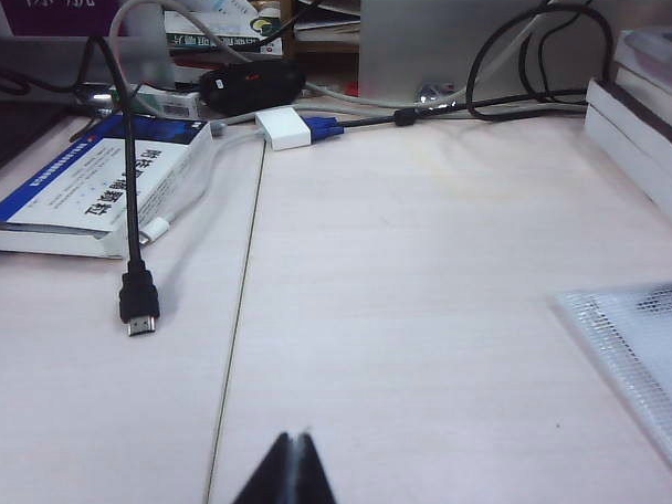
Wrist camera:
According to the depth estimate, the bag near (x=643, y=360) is 26.5 centimetres from the camera.
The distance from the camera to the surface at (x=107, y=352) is 26.9 centimetres.
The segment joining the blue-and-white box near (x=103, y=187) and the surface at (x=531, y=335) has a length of 29.9 centimetres.
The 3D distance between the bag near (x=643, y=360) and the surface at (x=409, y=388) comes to 12.7 centimetres.
